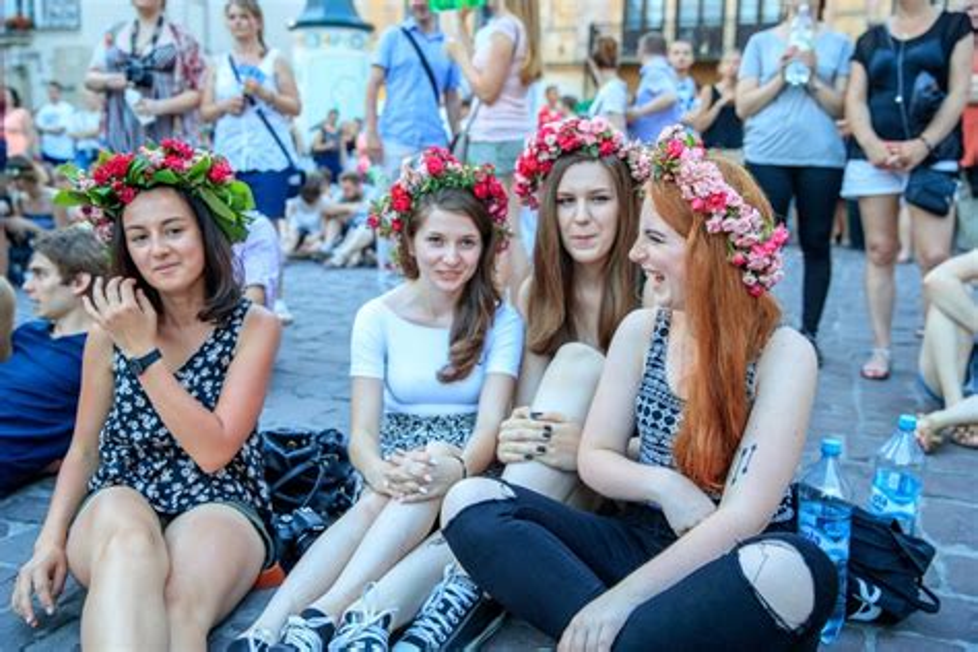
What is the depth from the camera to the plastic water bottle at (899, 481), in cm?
301.0
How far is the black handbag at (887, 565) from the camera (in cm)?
258.4
